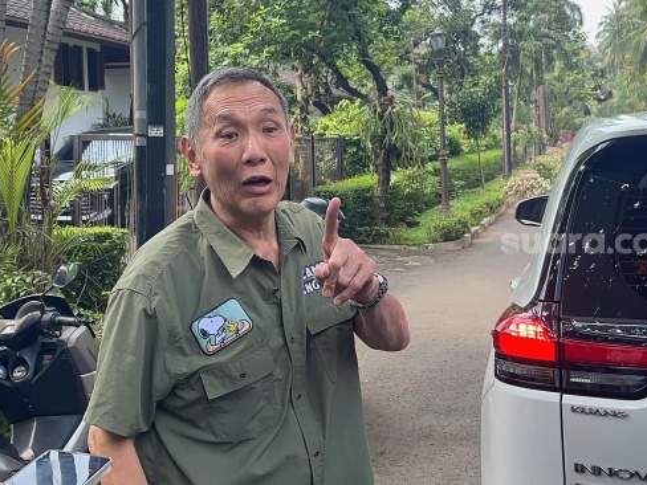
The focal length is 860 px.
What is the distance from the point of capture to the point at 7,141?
4909 mm

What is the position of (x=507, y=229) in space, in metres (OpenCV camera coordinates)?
(3.83, -0.26, 18.16)

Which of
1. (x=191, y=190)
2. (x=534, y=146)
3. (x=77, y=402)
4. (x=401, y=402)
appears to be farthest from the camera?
(x=534, y=146)

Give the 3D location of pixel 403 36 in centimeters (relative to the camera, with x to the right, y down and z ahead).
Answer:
(227, -584, 2445)

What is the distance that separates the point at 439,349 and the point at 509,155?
2485 centimetres

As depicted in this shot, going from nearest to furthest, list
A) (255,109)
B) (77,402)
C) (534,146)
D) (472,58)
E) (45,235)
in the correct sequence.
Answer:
(255,109) < (77,402) < (45,235) < (472,58) < (534,146)

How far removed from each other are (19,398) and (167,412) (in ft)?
5.14

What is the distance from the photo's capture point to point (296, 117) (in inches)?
716

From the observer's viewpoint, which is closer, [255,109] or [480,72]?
[255,109]

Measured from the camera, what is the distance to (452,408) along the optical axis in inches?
238

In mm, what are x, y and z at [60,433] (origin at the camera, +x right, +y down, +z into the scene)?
(-970, 707, 3124)

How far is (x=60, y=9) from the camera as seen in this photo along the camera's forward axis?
592cm

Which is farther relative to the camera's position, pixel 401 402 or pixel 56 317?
pixel 401 402

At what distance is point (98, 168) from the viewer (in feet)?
18.4

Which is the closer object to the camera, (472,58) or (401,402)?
(401,402)

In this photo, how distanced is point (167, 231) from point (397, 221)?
1414 cm

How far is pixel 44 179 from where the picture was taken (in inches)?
213

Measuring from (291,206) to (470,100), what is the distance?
23.8 metres

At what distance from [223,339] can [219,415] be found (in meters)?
0.16

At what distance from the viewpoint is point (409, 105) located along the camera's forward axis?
1451 centimetres

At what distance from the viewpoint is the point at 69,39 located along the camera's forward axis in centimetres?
1758

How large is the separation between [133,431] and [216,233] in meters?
0.47

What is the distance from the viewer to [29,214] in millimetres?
5380
